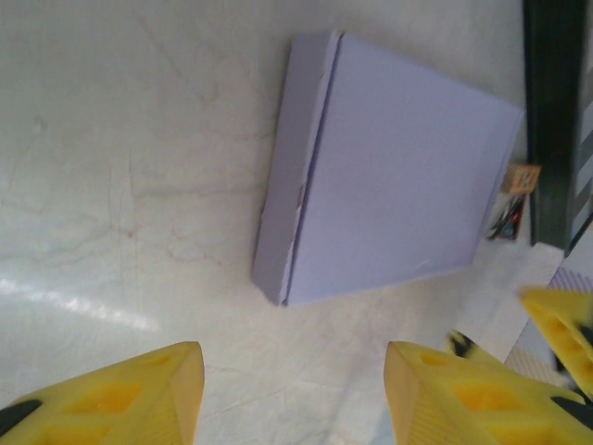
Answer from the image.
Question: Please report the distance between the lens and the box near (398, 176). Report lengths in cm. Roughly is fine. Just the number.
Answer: 21

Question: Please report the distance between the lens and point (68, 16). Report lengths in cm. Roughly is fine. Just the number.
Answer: 12

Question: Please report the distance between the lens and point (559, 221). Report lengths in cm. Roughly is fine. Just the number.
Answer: 43

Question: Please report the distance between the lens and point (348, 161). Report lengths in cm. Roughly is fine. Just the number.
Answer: 18

